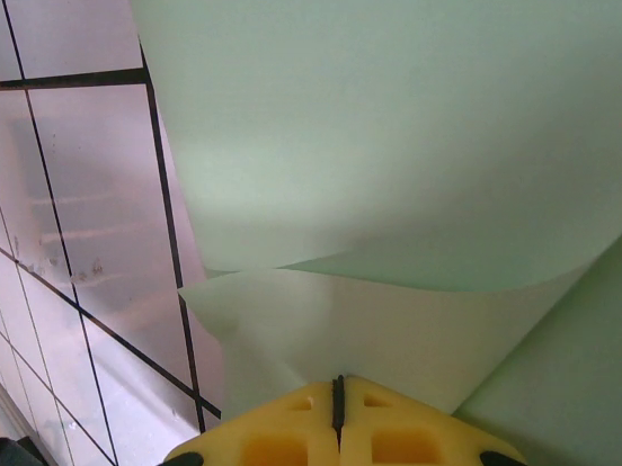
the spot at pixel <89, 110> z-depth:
5.8 inches
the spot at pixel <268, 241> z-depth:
3.9 inches
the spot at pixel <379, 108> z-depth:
2.8 inches
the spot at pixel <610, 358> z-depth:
2.2 inches
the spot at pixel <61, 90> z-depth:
6.2 inches
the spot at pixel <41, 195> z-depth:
8.1 inches
